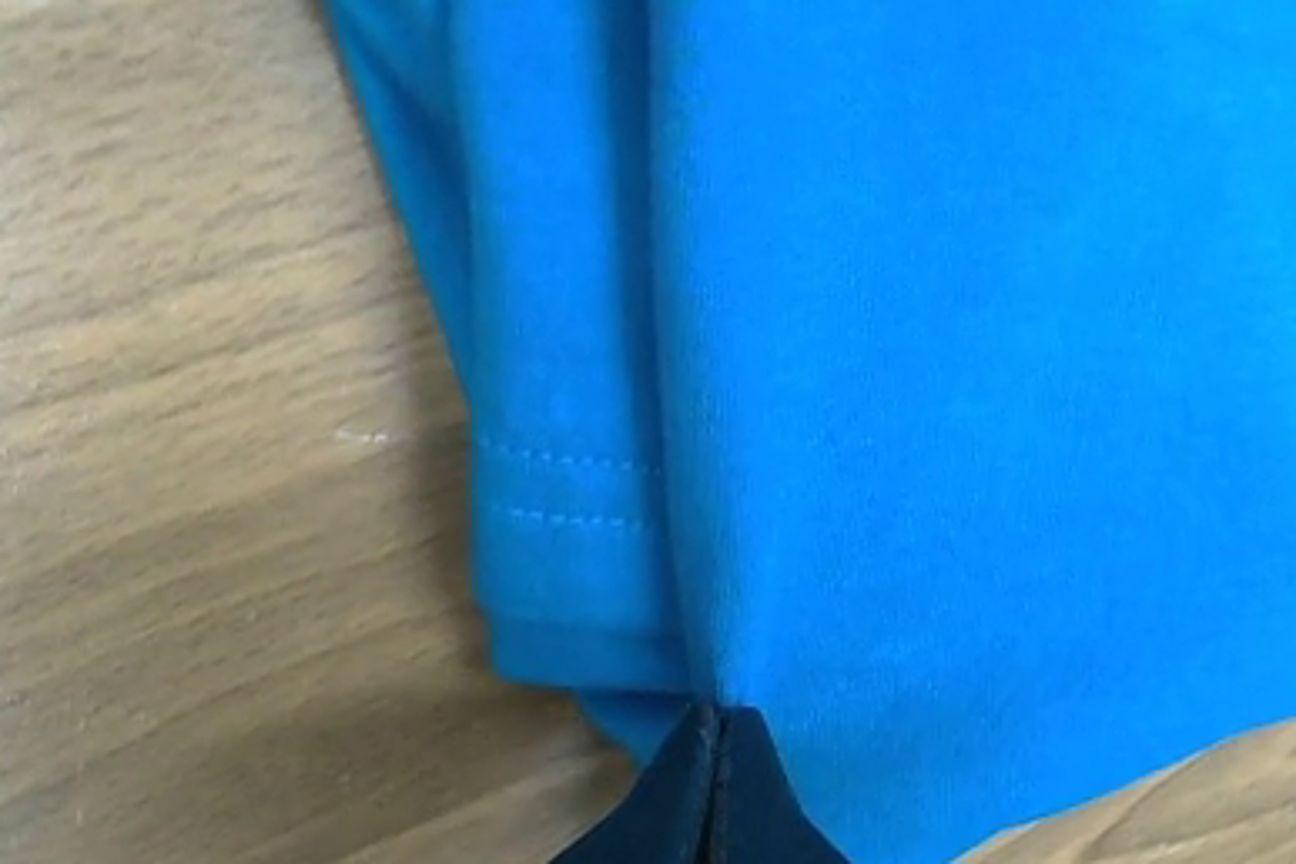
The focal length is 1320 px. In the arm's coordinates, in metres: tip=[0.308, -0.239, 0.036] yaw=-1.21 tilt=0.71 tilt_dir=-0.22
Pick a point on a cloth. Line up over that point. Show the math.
Cloth: at (1083, 256)
Spot straight below the gripper: (655, 676)
Error right in the image ~ 0.047 m
Error up in the image ~ 0.052 m
Image right, in the arm's axes = (cos(yaw), sin(yaw)) = (cos(-1.21), sin(-1.21)) = (0.353, -0.936)
Image up, in the arm's axes = (-sin(yaw), cos(yaw)) = (0.936, 0.353)
Move = error right * image right + error up * image up = 0.047 * (0.353, -0.936) + 0.052 * (0.936, 0.353) = (0.065, -0.026) m
Target = tip + move = (0.308, -0.239) + (0.065, -0.026) = (0.373, -0.265) m
Distance to move = sqrt(0.065**2 + (-0.026)**2) = 0.070 m
Lined up already (within 0.02 m)? 0.070 >= 0.02, so no
